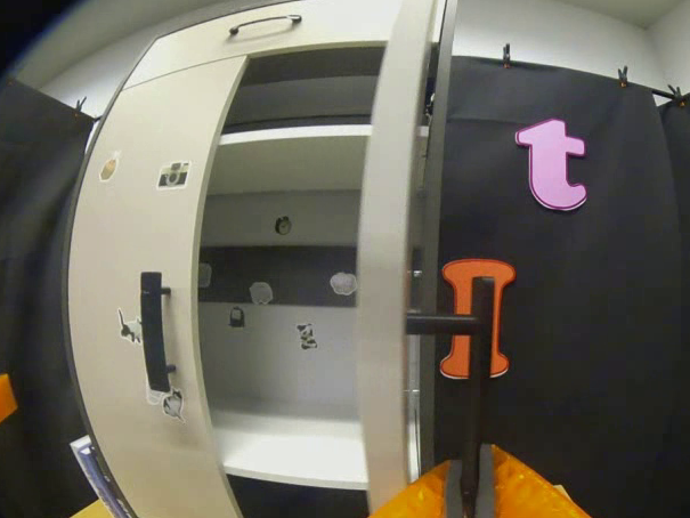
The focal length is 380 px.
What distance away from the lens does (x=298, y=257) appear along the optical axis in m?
0.68

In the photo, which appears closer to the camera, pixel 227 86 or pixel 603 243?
pixel 227 86

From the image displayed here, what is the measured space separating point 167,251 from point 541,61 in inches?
40.73

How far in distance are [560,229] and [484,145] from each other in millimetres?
242

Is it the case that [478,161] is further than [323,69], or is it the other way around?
[478,161]

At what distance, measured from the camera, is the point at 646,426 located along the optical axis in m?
0.54

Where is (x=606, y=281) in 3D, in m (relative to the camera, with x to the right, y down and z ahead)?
(0.515, 0.038, 0.591)

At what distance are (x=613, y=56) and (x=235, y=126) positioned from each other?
45.97 inches

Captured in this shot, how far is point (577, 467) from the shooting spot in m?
0.53

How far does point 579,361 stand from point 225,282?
2.347 ft

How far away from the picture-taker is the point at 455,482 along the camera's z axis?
0.305 ft

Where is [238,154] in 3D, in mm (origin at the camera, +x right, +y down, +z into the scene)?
(-116, -121, 356)

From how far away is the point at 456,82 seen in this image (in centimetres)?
67.8

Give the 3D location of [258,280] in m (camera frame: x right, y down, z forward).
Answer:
(-0.168, 0.041, 0.689)

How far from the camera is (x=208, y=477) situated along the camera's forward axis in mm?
284

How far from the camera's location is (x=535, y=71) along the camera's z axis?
671 millimetres

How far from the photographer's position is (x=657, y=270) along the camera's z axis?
1.958ft

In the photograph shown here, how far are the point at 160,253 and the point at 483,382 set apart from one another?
0.30 meters

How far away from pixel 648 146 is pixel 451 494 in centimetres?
98.7

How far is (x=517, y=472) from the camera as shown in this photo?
0.09m

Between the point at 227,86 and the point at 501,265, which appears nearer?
the point at 227,86
